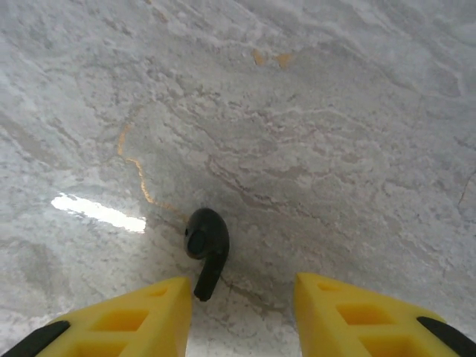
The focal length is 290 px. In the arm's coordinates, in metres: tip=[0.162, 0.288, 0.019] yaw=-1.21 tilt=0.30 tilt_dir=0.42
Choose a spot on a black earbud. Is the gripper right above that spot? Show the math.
Black earbud: pixel (207, 238)
Going straight down, the gripper lands at: (242, 278)
Offset right in the picture ≈ -0.010 m
Offset up in the picture ≈ 0.019 m
Picture right, in the arm's axes = (cos(yaw), sin(yaw)) = (cos(-1.21), sin(-1.21)) = (0.353, -0.936)
Picture up, in the arm's axes = (-sin(yaw), cos(yaw)) = (0.936, 0.353)
Move = offset right × picture right + offset up × picture up = -0.010 × (0.353, -0.936) + 0.019 × (0.936, 0.353) = (0.014, 0.016) m
New position = tip + move = (0.162, 0.288) + (0.014, 0.016) = (0.176, 0.304) m
Distance to move = √(0.014² + 0.016²) = 0.021 m
Lined up (within 0.02 m)? 0.021 ≥ 0.02, so no
